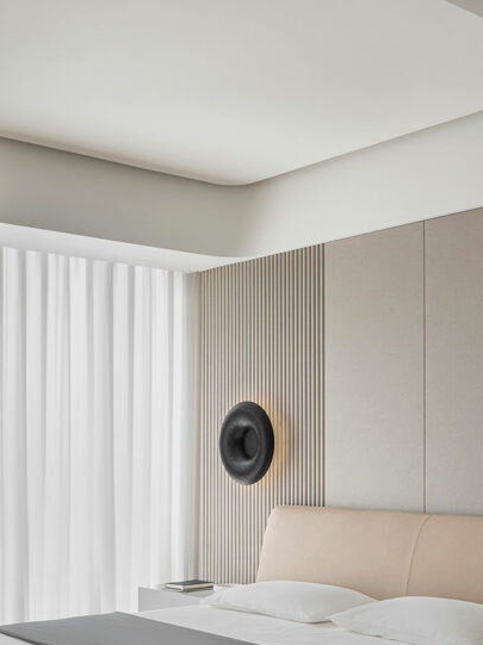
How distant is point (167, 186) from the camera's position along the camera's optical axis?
5827 millimetres

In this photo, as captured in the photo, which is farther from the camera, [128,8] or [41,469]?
[41,469]

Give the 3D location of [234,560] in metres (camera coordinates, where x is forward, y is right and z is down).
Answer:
(5.98, -0.04, 1.37)

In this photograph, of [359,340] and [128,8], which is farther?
[359,340]

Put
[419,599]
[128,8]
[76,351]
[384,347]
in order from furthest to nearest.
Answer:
1. [76,351]
2. [384,347]
3. [419,599]
4. [128,8]

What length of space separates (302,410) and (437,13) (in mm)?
2474

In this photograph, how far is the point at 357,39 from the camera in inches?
153

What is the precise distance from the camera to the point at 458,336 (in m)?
4.76

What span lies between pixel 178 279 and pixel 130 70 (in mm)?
2454

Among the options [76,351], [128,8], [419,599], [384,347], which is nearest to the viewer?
[128,8]

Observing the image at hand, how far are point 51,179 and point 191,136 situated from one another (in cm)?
78

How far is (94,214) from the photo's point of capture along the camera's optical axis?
550 centimetres

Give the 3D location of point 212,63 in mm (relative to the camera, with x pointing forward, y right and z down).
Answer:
(4142, -114, -1027)

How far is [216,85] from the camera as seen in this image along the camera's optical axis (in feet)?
14.4

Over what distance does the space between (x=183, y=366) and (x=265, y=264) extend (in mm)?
964

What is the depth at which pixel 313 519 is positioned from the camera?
17.2 feet

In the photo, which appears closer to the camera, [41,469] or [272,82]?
[272,82]

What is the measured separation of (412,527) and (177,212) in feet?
7.30

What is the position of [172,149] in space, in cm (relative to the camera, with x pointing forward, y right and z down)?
(535, -36, -89)

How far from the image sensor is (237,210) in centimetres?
612

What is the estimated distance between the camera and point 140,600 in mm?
5763

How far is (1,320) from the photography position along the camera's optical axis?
5.80 meters

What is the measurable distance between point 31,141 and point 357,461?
228 cm
